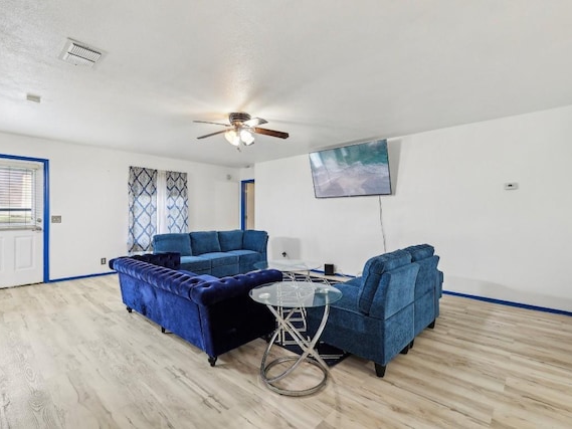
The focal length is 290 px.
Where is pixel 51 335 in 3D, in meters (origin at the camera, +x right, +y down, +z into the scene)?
(-2.35, 1.21, 2.95)

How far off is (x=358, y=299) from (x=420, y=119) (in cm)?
277

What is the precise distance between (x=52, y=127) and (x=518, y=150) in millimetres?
6420

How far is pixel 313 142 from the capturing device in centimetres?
502

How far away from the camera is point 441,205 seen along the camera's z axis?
13.9 feet

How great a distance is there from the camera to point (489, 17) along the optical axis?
180 centimetres

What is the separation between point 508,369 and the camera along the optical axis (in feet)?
7.26

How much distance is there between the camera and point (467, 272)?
4.00 meters

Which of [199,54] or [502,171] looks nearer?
[199,54]

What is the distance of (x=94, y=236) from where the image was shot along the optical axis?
17.9 ft

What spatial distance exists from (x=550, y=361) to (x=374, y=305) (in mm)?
1658

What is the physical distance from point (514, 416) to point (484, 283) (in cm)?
256

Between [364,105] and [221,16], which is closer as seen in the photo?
[221,16]

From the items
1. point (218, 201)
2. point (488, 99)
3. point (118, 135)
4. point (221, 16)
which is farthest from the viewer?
point (218, 201)

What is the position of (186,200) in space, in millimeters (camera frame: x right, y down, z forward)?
(-2320, -332, 6763)

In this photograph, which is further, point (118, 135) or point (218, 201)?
point (218, 201)

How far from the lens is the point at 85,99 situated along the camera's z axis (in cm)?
321

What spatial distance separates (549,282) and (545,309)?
0.34 meters

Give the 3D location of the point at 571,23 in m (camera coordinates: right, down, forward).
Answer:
(1.89, -1.26, 1.83)

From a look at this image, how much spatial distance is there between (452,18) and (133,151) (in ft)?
18.8

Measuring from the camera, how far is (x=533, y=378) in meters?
2.09

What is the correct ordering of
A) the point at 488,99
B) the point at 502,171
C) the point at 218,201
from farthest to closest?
the point at 218,201, the point at 502,171, the point at 488,99

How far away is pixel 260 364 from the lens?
7.69 ft
